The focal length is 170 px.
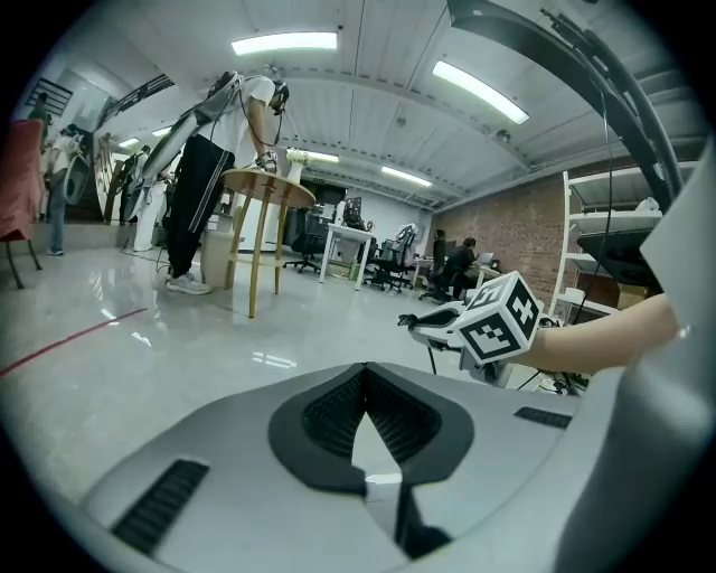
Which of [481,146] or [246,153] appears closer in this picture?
[481,146]

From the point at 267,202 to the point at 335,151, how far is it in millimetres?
3735

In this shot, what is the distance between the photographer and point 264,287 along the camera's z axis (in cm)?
136.2

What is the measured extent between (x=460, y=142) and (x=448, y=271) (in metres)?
2.379

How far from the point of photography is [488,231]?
2.951 meters

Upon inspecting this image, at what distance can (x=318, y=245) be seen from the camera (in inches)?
105.15

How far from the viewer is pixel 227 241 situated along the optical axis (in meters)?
0.984

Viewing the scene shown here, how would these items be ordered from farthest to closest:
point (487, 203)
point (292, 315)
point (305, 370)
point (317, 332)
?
point (487, 203)
point (292, 315)
point (317, 332)
point (305, 370)

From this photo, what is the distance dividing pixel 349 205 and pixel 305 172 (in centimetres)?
372.1

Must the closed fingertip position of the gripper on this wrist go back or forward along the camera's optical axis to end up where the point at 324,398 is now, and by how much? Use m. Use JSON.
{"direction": "back", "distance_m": 0.041}

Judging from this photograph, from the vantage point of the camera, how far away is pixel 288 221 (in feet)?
14.850

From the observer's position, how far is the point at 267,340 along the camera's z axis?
0.648 meters

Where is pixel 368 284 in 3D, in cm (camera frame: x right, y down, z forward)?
(16.8, 5.6, 302.1)

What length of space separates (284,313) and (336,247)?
2.307 metres

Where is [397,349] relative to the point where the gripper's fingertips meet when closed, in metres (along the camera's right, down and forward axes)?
(0.197, 0.310, 0.744)

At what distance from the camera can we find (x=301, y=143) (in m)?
3.280

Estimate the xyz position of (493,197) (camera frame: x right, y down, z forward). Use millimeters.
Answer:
(2925, -1832, 2880)

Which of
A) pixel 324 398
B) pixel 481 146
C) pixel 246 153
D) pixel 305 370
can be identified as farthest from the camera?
pixel 246 153

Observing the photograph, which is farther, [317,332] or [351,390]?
[317,332]

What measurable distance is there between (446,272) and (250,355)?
8.715 ft

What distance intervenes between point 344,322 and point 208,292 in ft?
3.046

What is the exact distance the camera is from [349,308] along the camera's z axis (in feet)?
4.593

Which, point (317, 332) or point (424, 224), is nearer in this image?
point (317, 332)

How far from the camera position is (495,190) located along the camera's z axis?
2808 millimetres

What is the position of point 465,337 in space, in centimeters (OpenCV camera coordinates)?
(12.0, 6.3, 16.8)

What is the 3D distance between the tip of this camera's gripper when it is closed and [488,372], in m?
0.188

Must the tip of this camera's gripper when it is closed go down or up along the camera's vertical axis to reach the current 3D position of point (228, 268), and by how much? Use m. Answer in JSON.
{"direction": "up", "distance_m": 0.150}
